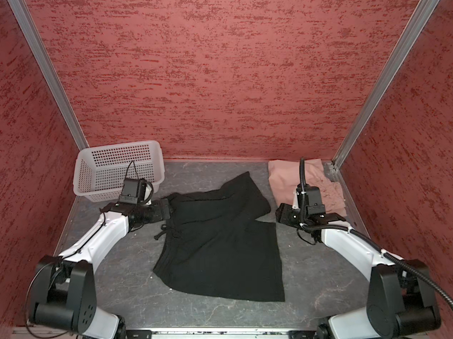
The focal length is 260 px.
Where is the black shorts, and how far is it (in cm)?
(219, 241), 95.2 cm
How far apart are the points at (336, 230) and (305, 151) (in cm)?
70.9
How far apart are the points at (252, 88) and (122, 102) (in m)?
0.509
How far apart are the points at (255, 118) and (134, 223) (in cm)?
68.4
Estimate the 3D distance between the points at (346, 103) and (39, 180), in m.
1.190
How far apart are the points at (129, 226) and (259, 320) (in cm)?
50.5
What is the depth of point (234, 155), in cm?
124.2
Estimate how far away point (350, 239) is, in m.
0.562
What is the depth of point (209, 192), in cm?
110.7
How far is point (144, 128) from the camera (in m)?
1.113
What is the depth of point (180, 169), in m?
1.205
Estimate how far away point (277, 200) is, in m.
1.088
